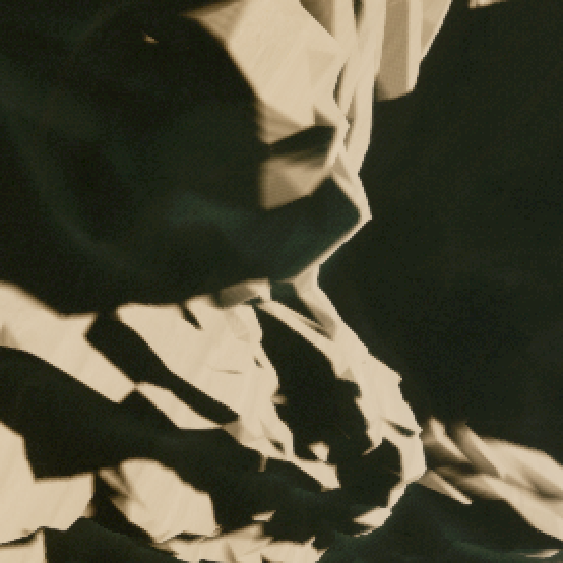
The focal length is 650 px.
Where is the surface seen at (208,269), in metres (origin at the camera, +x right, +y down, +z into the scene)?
(-1.39, -0.29, 12.91)

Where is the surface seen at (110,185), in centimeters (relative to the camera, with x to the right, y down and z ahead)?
(-247, -143, 961)

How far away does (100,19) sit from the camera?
8.62 m

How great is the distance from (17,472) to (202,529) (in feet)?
16.4

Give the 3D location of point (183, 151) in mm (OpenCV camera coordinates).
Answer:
(-1385, -1913, 9382)

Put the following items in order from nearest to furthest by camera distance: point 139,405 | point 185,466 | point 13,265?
1. point 13,265
2. point 139,405
3. point 185,466

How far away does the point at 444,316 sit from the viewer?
913 inches

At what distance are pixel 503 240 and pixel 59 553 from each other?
1607cm

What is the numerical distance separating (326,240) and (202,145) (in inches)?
170

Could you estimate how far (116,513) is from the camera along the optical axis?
1352 centimetres

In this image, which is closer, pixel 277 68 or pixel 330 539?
pixel 277 68

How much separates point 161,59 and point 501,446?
18171 mm

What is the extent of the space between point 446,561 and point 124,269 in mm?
18505

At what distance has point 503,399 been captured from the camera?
22.3 m

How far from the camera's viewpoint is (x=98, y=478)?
13572 mm

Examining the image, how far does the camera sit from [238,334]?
1439 centimetres

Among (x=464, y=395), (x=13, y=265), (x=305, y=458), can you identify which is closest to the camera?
(x=13, y=265)

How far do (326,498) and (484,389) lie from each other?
7150 mm

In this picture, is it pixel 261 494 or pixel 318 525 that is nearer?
pixel 261 494

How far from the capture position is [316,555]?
1908 centimetres

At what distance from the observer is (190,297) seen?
13290 mm

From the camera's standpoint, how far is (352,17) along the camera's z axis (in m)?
10.2

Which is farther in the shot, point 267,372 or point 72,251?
point 267,372
